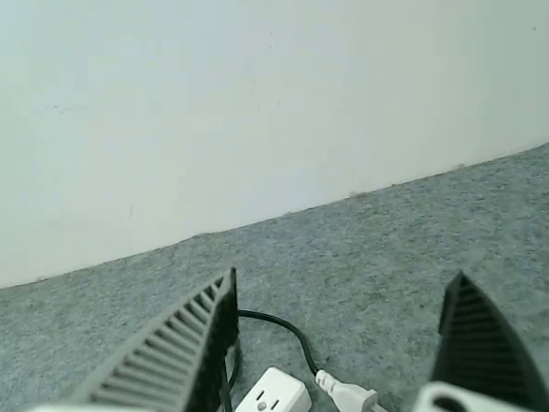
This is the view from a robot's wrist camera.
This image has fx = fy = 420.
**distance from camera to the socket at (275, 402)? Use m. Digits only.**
0.236

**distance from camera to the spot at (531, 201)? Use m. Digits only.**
0.381

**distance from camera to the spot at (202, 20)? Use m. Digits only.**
0.388

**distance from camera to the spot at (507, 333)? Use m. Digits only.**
0.089

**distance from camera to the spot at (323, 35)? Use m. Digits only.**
0.399

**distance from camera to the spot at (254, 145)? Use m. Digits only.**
0.449

